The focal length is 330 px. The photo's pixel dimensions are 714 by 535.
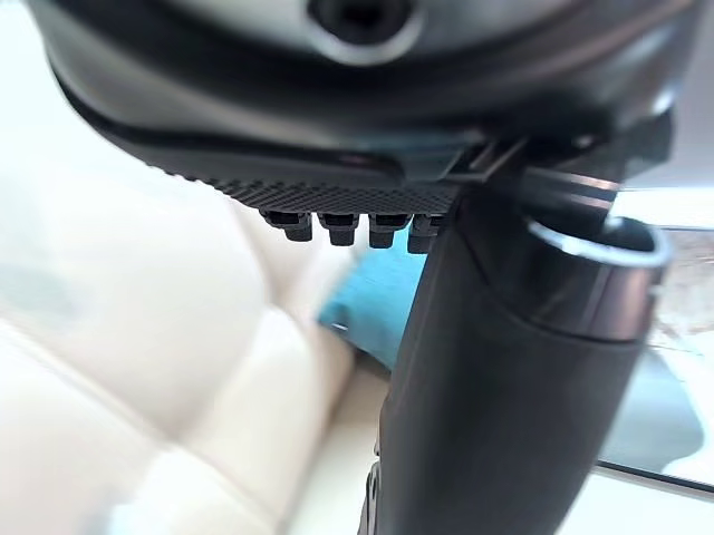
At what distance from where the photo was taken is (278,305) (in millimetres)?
539

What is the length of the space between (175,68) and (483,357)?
0.185 ft

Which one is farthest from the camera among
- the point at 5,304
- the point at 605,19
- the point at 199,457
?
the point at 199,457

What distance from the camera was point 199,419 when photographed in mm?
459

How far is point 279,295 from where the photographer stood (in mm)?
535

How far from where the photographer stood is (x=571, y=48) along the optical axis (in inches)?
1.40

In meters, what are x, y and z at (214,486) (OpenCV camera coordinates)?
(-0.214, 0.275, 0.452)

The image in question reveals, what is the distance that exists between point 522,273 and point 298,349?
54.8cm

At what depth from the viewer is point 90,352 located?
0.355m

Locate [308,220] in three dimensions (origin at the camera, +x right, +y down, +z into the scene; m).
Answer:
(-0.023, -0.024, 0.123)

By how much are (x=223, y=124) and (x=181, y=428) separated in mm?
507

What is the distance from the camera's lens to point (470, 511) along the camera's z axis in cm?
5.7

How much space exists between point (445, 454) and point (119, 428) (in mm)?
465

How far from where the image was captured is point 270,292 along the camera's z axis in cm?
52.2

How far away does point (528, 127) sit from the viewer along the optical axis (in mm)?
44

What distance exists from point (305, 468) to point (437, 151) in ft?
2.000

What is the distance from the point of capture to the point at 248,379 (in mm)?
507

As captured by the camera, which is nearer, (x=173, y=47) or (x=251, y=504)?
(x=173, y=47)

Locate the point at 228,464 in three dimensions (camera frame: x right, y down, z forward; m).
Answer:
(-0.204, 0.256, 0.472)

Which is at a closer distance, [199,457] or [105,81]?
[105,81]

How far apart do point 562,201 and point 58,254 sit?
434 mm

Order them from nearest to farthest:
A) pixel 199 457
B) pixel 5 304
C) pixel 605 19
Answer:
pixel 605 19 < pixel 5 304 < pixel 199 457

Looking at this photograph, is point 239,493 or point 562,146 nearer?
point 562,146
